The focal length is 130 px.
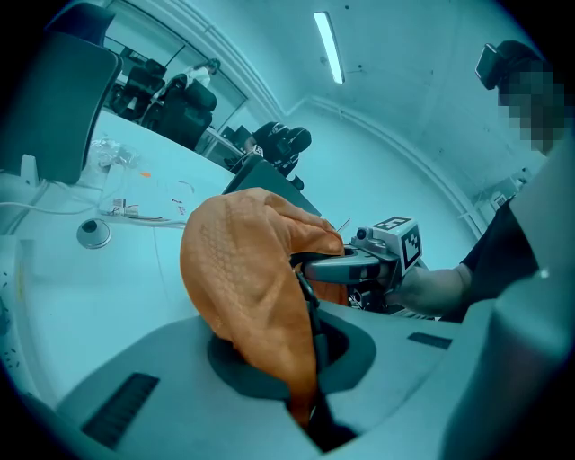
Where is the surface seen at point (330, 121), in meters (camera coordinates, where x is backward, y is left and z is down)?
(-2.315, -0.893, -2.264)

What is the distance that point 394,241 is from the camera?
0.549 ft

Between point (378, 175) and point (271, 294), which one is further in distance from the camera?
point (378, 175)

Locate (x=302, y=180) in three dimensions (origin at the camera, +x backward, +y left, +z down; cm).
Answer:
(-244.9, -28.4, -94.4)

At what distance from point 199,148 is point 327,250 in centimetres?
334.6

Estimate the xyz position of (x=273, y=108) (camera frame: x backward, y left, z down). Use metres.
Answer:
(-2.373, 0.296, -2.675)

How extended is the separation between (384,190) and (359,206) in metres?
0.52

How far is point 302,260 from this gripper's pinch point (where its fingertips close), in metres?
0.07

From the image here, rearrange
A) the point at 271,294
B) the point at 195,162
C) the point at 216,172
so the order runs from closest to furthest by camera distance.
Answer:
the point at 271,294 → the point at 195,162 → the point at 216,172

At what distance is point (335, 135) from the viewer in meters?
2.27

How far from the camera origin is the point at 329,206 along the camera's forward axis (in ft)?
7.43

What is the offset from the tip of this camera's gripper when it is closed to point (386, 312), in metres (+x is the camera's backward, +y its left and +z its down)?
(-0.085, -0.175, 0.097)

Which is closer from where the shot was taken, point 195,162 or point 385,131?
point 195,162

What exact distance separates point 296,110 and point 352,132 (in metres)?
1.49

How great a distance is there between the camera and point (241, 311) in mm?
62

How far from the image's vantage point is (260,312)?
2.54 inches

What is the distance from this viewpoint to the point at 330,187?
2.27 m

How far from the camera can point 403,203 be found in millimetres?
1829

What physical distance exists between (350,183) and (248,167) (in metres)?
2.24

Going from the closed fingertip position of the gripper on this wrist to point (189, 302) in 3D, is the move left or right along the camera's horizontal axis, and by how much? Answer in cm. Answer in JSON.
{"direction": "left", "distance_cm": 18.0}

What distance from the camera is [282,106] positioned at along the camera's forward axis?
235.6 centimetres

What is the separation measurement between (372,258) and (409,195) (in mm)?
2587

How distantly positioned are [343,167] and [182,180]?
2.46 metres

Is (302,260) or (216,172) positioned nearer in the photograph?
(302,260)

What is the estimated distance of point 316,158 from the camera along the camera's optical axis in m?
2.38

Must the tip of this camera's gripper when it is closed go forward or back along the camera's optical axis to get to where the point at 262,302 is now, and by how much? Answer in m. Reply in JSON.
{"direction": "back", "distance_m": 0.042}

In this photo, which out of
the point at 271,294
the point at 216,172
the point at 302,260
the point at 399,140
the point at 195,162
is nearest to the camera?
the point at 271,294
